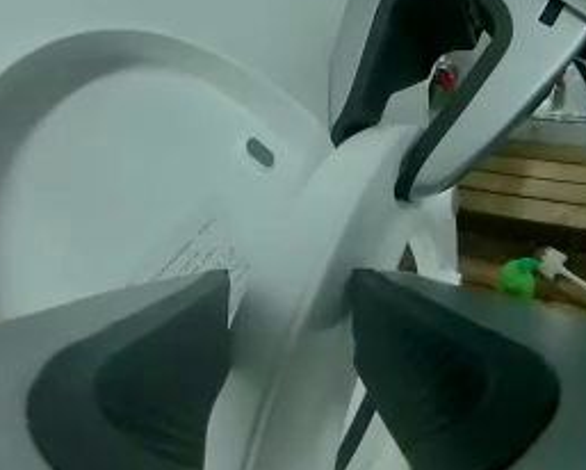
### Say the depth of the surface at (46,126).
roughly 0.195 m

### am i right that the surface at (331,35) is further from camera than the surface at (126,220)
yes

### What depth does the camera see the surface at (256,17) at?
roughly 0.350 m

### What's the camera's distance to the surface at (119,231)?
roughly 0.253 m

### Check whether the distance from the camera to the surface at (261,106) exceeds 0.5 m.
no

